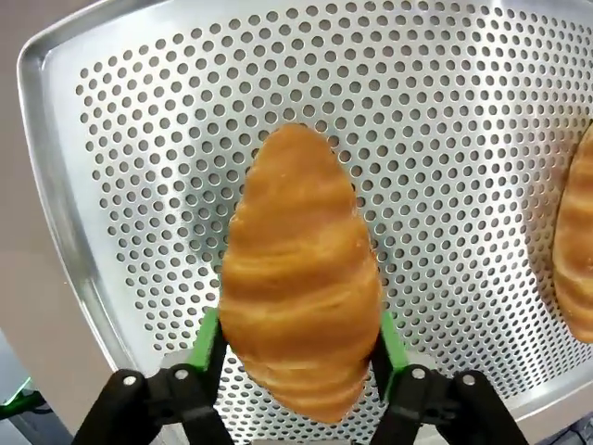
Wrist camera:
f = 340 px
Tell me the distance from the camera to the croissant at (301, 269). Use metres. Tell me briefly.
Looks like 0.11 meters.

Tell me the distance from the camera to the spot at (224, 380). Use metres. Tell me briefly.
Looks like 0.18 meters.

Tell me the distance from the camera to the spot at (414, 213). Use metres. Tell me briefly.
Looks like 0.15 meters.

